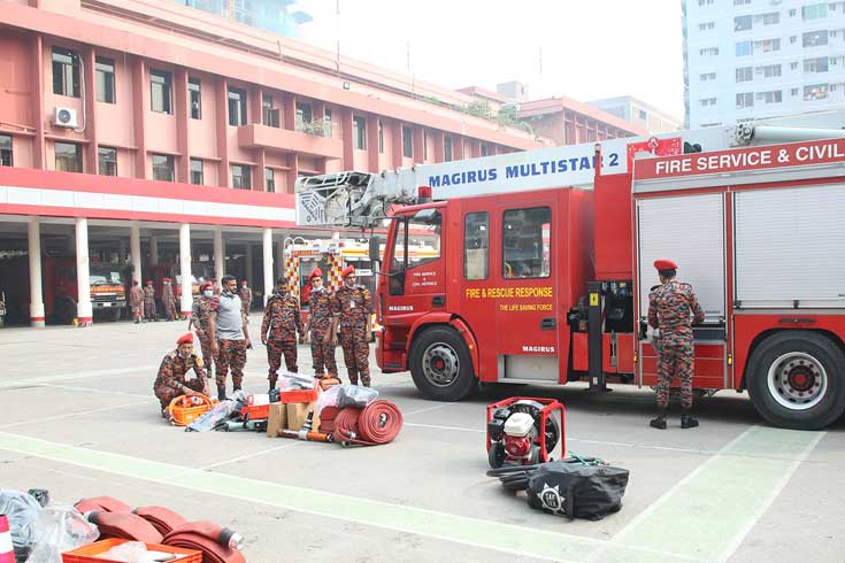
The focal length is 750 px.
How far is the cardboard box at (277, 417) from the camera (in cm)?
843.0
